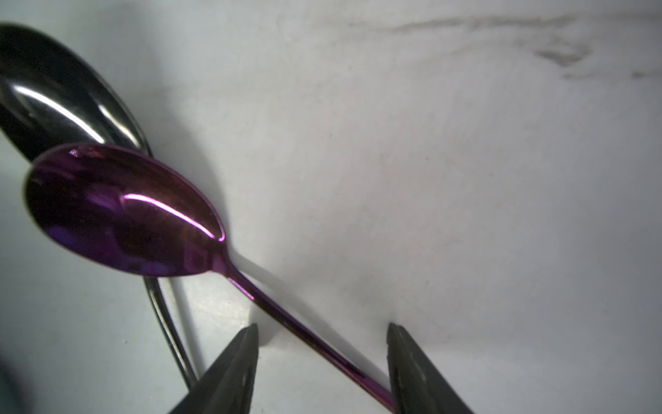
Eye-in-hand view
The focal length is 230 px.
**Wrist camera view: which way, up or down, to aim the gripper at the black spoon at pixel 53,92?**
up

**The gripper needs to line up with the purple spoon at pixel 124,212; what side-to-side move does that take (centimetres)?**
left 6.2

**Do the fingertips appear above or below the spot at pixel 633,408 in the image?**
above

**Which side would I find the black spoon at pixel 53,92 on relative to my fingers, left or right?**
left

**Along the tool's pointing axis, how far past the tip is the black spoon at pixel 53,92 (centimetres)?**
1.0

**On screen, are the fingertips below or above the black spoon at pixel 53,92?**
below

